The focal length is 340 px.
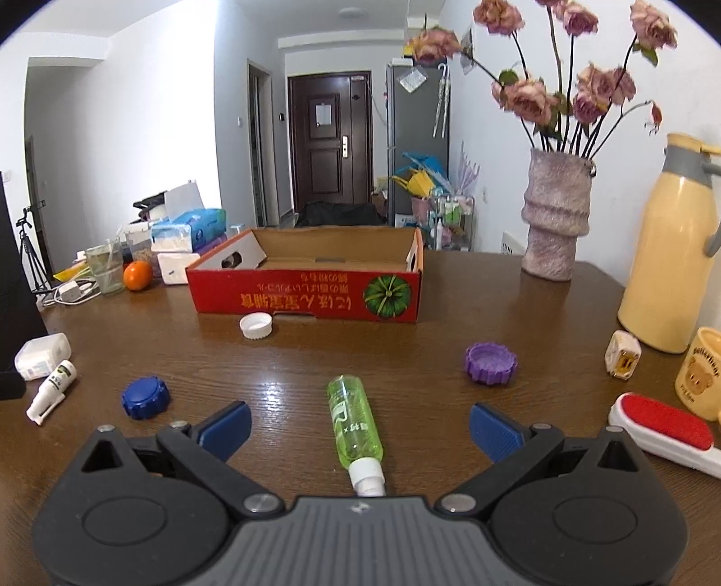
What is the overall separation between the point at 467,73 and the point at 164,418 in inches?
99.40

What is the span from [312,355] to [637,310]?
0.461 metres

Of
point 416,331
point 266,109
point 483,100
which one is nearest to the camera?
point 416,331

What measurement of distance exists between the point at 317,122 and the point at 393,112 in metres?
2.001

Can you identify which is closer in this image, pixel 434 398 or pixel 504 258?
pixel 434 398

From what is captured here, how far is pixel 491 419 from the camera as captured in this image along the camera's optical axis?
0.111 meters

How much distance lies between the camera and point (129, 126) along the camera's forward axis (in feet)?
7.049

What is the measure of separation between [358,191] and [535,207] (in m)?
4.374

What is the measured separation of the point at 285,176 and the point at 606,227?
4.359 m

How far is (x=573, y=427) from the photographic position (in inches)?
10.04

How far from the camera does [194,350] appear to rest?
1.233 feet

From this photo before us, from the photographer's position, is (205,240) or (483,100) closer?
(205,240)

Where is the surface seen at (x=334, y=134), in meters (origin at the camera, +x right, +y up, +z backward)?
(-0.388, 2.680, -4.148)

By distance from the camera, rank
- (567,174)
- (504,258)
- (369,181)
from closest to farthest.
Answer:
(567,174) → (504,258) → (369,181)

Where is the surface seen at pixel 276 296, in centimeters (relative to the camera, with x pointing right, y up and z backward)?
(-11.1, 3.8, -42.8)

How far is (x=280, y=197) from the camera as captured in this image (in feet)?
13.520

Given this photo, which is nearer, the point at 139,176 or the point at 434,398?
the point at 434,398

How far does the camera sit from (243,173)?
2.983 metres

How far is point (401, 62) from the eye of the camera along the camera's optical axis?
2282 millimetres

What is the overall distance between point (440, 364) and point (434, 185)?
2468 mm

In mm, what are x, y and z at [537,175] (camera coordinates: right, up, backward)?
(309, 265, -490)

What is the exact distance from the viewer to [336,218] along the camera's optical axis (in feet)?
5.902

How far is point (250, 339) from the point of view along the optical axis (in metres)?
0.399
